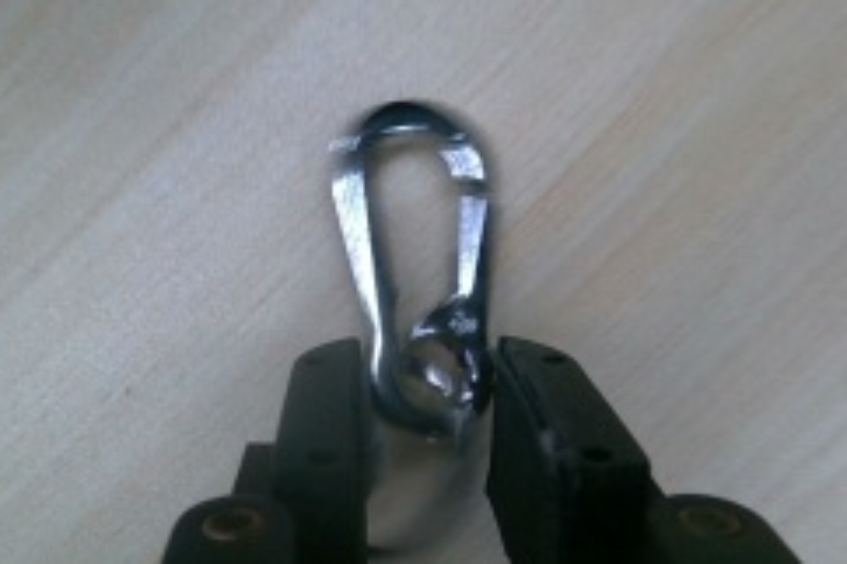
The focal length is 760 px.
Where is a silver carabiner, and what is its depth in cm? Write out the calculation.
Position in the image: (432, 373)
Edges: (409, 103), (416, 428)
Apparent span = sqrt((416 - 409)^2 + (428 - 103)^2) = 325 px
Real span: about 5.0 cm
Distance = focal length * real span / apparent span = 760 * 5.0 / 325 = 11.7 cm
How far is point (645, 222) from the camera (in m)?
0.12
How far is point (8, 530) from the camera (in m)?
0.12
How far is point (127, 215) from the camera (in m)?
0.12
